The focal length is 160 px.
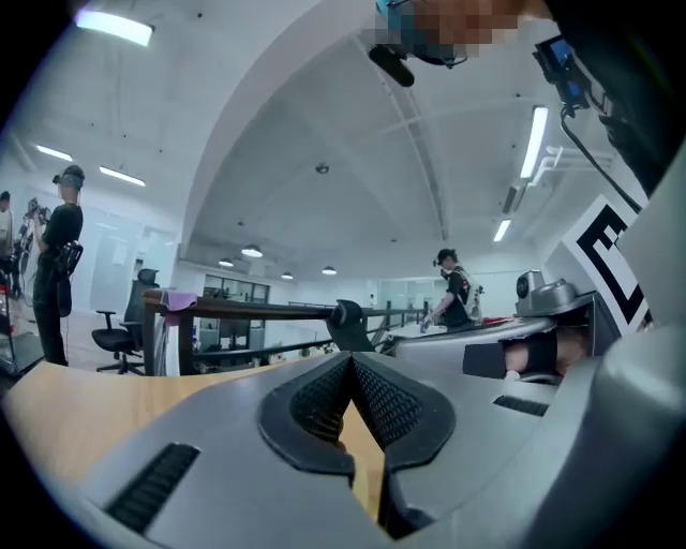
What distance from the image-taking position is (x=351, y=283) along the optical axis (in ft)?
17.827

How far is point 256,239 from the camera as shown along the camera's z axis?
4.829m

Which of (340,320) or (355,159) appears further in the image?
(355,159)

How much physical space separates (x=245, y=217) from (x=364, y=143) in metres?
3.366

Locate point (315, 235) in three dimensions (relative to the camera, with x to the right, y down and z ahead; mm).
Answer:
(-931, -1164, 4796)

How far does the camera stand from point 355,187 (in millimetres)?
2983

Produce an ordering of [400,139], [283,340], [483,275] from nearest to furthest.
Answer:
[400,139] < [483,275] < [283,340]

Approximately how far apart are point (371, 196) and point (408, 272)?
289.0cm

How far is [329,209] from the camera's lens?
3674mm

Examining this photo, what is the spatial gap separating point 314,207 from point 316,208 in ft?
0.203

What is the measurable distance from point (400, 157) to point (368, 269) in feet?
11.920

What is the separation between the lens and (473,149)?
1.753 m

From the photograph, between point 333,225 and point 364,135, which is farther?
point 333,225

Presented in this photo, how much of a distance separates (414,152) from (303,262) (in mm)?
4922

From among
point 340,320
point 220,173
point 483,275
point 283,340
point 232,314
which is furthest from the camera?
point 283,340

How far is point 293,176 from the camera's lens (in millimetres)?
2677

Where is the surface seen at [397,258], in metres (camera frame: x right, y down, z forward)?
(1.695, -0.485, 5.231)

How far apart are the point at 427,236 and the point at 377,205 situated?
2320 millimetres

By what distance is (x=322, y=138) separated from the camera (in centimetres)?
200.3

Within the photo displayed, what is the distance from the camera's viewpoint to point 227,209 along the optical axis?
10.859 feet

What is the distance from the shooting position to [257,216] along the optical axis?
3.714 meters

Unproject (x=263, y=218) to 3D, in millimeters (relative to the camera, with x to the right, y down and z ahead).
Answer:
(-2174, -1450, 3837)

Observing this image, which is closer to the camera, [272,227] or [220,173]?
[220,173]
